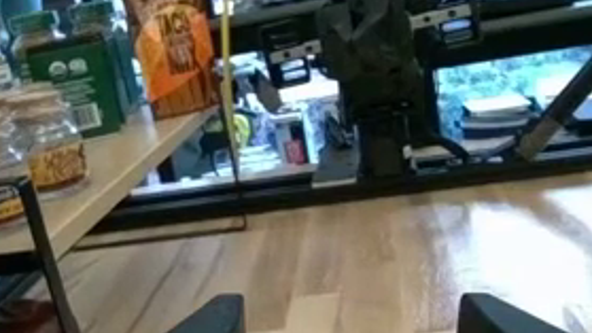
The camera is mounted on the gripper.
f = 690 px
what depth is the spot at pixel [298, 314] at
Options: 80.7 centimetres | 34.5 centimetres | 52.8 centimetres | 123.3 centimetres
52.8 centimetres
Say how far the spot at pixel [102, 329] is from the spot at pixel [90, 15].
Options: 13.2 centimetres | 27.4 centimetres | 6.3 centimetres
27.4 centimetres
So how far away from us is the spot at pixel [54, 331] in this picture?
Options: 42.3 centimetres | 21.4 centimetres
42.3 centimetres
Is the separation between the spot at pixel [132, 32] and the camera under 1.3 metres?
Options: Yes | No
Yes
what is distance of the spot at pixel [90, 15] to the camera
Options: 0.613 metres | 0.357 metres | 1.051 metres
0.613 metres
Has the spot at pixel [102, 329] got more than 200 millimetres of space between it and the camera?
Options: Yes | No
Yes
